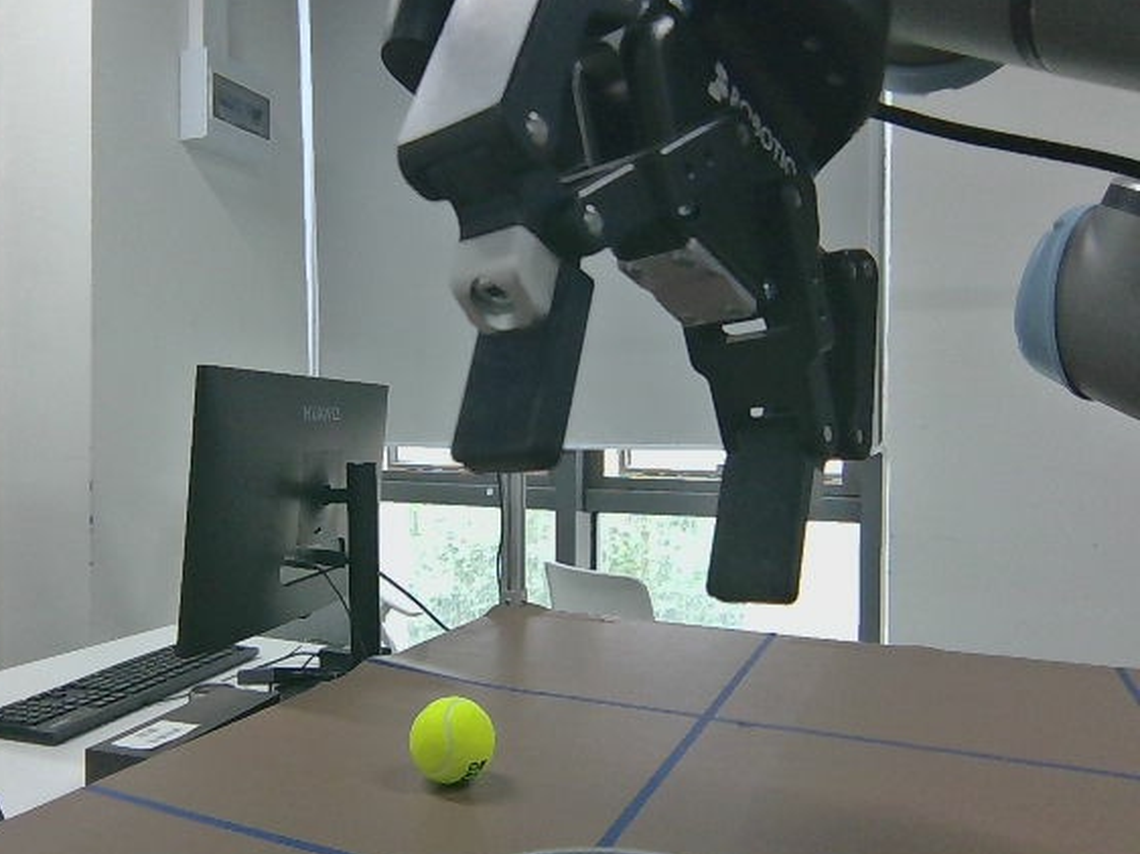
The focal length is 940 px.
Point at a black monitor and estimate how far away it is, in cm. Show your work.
Position in the image: (285, 455)
Endpoints: (278, 625), (287, 375)
Size in pixels = sqrt((287 - 278)^2 + (625 - 375)^2) = 250 px
Actual size: about 31.1 cm
Distance = focal length * actual size / size in pixels = 940 * 31.1 / 250 = 116.9 cm
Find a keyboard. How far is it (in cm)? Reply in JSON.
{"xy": [82, 704], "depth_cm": 120.8}
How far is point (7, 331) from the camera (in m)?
2.320
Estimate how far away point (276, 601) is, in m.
1.166
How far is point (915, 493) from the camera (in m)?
2.302
